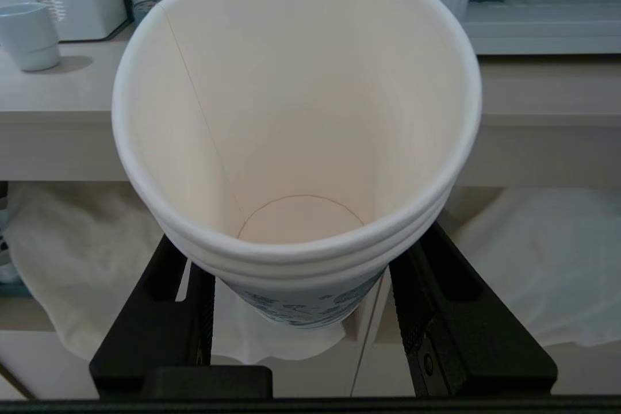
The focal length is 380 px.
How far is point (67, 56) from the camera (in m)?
0.573
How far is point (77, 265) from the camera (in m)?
0.750
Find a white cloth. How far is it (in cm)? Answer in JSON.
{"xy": [84, 233], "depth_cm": 74.3}
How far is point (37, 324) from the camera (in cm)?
77.9
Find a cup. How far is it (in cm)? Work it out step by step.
Location: (22, 23)
Endpoints: (1, 46), (53, 26)
Size in the image = sqrt((53 - 1)^2 + (46 - 26)^2) = 56 px
True size ≈ 7.2 cm
Distance from the camera = focal length * true size / size in the image = 380 * 7.2 / 56 = 48.9 cm
